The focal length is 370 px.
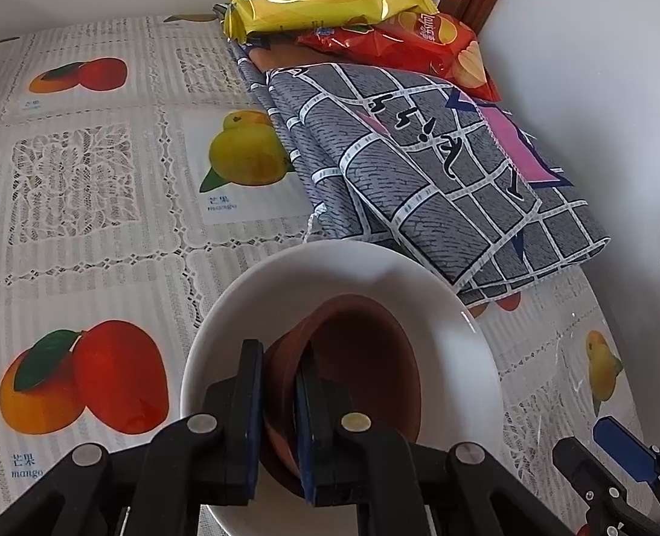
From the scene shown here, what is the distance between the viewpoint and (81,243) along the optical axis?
0.521 ft

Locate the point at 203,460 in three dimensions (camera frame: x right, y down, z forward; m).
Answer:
(-0.025, 0.040, 0.066)

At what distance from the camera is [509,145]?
0.929 feet

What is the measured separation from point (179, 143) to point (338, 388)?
185mm

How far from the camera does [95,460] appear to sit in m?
0.056

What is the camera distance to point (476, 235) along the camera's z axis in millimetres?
168

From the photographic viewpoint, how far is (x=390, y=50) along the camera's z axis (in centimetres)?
30.4

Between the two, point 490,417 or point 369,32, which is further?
point 369,32

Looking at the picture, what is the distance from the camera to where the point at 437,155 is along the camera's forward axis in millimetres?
248

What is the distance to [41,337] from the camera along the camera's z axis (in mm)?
130

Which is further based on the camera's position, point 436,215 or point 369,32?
point 369,32

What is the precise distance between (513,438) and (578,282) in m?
0.186

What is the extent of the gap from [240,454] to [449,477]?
0.143 feet

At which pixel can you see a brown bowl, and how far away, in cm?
(365, 363), 13.6 cm

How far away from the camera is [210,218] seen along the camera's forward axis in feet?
0.636

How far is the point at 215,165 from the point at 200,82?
0.315 ft

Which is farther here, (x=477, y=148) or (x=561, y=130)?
(x=561, y=130)

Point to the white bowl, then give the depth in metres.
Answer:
(341,273), 0.144 metres

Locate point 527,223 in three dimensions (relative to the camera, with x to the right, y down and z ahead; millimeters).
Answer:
(158, -34, 264)
